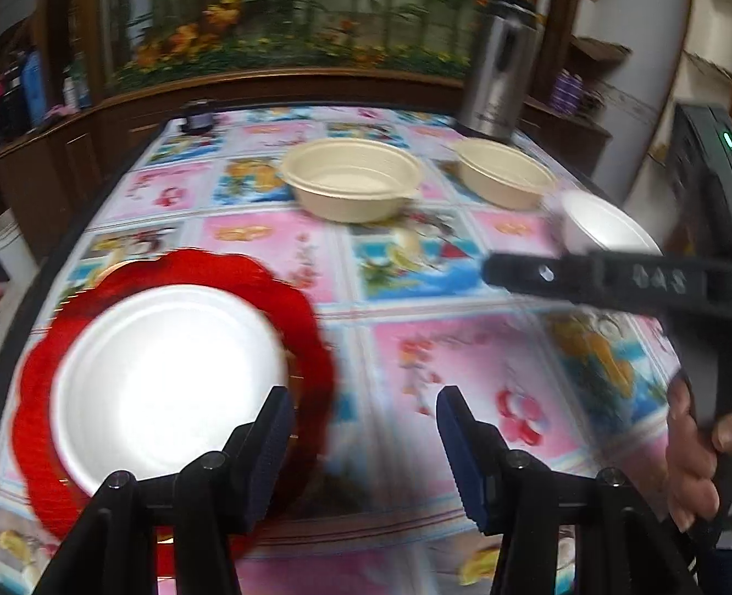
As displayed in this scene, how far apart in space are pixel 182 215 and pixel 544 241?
409 mm

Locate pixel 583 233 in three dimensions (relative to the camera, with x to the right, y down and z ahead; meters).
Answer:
(0.220, -0.066, 0.287)

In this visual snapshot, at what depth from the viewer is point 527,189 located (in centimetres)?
34.5

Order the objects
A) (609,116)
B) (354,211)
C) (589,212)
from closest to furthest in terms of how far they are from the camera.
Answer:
(354,211)
(589,212)
(609,116)

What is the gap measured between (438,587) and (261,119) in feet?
2.231

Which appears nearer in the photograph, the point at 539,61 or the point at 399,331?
the point at 399,331

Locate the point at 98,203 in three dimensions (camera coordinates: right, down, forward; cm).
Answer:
(-35.1, -12.6, 32.9)

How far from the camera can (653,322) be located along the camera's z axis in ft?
0.929

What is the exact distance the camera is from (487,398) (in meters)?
0.209

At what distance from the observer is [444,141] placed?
542 mm

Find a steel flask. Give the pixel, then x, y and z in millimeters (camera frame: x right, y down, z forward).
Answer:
(499,72), at (238, -404, 474)

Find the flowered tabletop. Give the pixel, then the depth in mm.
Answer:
[477, 375], 222 mm

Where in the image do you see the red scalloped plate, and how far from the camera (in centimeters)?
(306, 320), 18.5 centimeters

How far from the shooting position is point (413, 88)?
118.2 centimetres

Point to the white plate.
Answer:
(169,380)

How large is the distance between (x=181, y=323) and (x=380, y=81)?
1305 mm

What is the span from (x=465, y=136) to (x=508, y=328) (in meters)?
0.479

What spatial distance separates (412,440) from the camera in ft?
0.607

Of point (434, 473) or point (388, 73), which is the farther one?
point (388, 73)

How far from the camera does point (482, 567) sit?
12.8cm

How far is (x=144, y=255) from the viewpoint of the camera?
27.0cm
